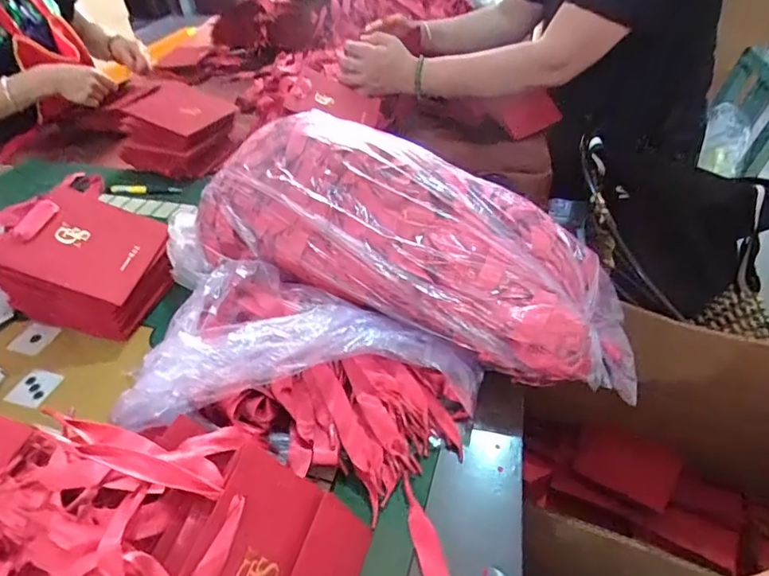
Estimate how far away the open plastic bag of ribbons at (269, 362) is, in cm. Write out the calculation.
Edge pixels: (158, 342), (461, 453)
Actual size across the line of sight ≈ 30.0 cm
Size in pixels = √((461 − 158)² + (453 − 342)²) = 323 px
Focal length ≈ 510 px
Distance = focal length × actual size / size in pixels = 510 × 30.0 / 323 = 47.4 cm
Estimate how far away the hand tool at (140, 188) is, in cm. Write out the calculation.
Edge pixels: (108, 189), (182, 190)
Actual size across the line of sight ≈ 12.2 cm
Size in pixels = √((182 − 108)² + (190 − 189)²) = 74 px
Distance = focal length × actual size / size in pixels = 510 × 12.2 / 74 = 84.1 cm
